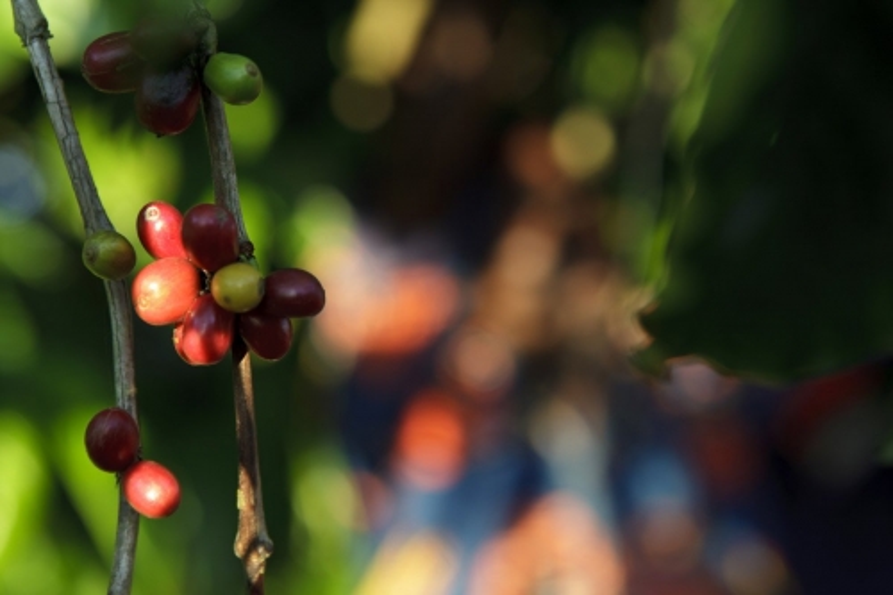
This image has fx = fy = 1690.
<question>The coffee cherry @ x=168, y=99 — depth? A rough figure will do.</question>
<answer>I'd say 15 in.</answer>
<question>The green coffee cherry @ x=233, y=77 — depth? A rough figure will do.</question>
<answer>I'd say 14 in.</answer>
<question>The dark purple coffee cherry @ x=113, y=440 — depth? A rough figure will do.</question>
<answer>I'd say 15 in.</answer>
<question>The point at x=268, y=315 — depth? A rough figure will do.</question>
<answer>I'd say 15 in.</answer>
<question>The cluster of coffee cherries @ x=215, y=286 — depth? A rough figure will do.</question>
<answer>I'd say 15 in.</answer>
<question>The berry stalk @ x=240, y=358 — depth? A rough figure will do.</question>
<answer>I'd say 15 in.</answer>
